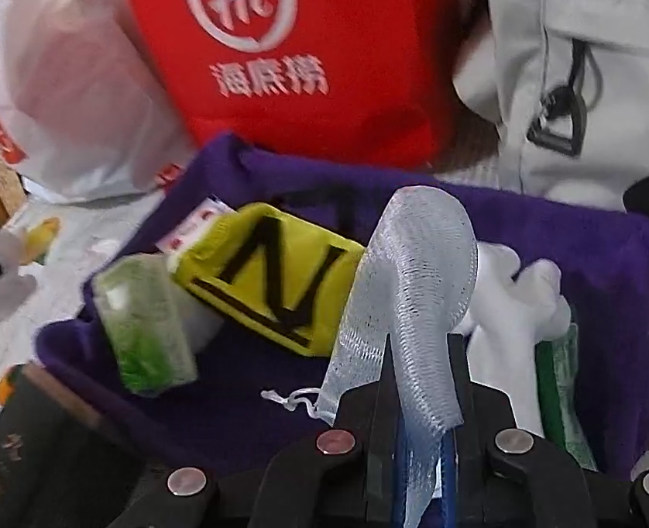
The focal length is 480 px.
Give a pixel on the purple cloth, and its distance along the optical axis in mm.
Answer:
(585,257), 236 mm

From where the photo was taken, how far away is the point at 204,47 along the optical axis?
1.047 ft

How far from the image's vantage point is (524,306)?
0.577 feet

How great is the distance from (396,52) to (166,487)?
266 mm

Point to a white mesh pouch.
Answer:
[424, 274]

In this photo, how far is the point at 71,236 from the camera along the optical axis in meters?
0.425

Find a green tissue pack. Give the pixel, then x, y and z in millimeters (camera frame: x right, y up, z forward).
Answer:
(143,327), at (-102, -36, 253)

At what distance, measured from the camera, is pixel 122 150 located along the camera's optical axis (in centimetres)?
39.6

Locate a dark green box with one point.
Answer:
(43, 481)

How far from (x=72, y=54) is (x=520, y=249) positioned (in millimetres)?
379

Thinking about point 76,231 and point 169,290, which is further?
point 76,231

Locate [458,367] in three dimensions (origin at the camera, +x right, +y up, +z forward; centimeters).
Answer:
(2.9, -2.3, 10.1)

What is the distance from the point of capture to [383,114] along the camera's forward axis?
30.6 centimetres

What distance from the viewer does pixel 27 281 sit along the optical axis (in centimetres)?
40.1

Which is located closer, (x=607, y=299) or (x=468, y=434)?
(x=468, y=434)

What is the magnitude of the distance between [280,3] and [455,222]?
22.2 centimetres

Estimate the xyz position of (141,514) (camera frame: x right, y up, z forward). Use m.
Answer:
(-0.031, -0.040, 0.065)

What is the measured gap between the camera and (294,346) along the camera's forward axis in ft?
0.824

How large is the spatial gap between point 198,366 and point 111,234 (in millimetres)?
189

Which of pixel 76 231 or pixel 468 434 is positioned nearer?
pixel 468 434

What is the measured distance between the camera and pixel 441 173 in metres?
0.344
